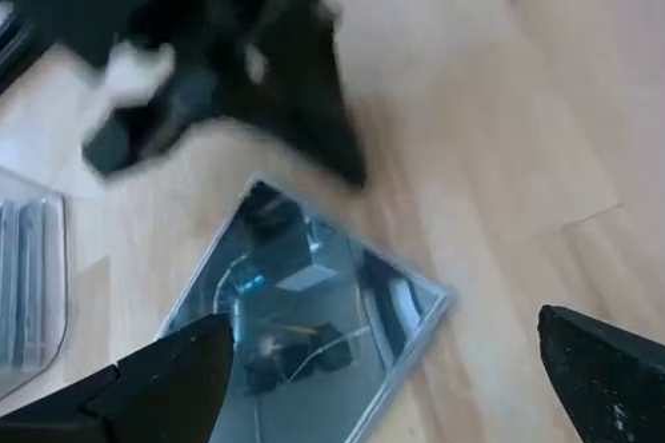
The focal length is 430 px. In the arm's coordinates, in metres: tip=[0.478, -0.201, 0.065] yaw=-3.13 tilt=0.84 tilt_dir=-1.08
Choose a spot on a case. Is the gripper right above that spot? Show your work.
Case: at (300, 332)
Spot straight below the gripper: (450, 351)
Gap right in the image: about -0.068 m
Gap up in the image: about 0.014 m
Image right, in the arm's axes = (cos(yaw), sin(yaw)) = (cos(-3.13), sin(-3.13)) = (-1.000, -0.012)
Image up, in the arm's axes = (-sin(yaw), cos(yaw)) = (0.012, -1.000)
Move = gap right * image right + gap up * image up = -0.068 * (-1.000, -0.012) + 0.014 * (0.012, -1.000) = (0.068, -0.013) m
Goal = tip + move = (0.478, -0.201) + (0.068, -0.013) = (0.546, -0.214) m
Length of the move = sqrt(0.068^2 + (-0.013)^2) = 0.069 m
Lined up (within 0.02 m)? 0.069 >= 0.02, so no
